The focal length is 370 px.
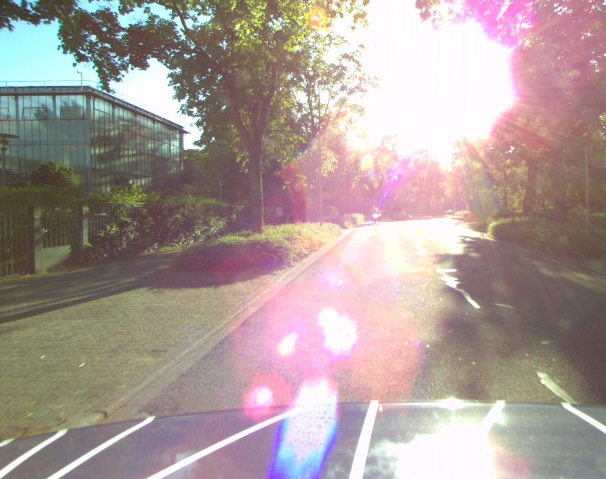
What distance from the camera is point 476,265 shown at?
935 cm

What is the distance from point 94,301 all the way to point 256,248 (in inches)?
135

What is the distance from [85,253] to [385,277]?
7.92 m

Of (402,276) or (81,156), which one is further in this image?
(81,156)

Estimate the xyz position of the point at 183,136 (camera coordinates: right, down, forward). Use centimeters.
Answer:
(-1383, -1261, 4823)

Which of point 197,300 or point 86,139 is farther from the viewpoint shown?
point 86,139

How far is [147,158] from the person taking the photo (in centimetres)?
4207

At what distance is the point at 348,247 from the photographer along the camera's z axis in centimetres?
1596

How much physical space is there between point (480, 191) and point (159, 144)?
42183 mm

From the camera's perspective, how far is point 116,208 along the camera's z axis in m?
12.5

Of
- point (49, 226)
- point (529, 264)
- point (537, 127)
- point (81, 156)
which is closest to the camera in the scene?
point (529, 264)

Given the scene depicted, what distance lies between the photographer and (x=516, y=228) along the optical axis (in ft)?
47.5

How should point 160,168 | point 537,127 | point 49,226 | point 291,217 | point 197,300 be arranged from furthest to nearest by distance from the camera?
point 160,168, point 291,217, point 537,127, point 49,226, point 197,300

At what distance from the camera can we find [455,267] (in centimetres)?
919

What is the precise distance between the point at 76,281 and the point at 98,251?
208 cm

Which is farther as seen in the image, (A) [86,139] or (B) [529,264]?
(A) [86,139]

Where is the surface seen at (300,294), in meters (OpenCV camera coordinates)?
(0.04, 1.08, 7.69)

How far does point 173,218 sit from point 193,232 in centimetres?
157

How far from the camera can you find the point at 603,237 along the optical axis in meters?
10.0

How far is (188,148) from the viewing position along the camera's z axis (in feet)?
193

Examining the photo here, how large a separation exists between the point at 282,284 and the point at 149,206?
24.6 ft

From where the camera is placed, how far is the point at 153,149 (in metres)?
42.6

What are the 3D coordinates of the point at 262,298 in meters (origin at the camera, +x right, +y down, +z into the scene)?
(-0.67, 1.09, 7.44)
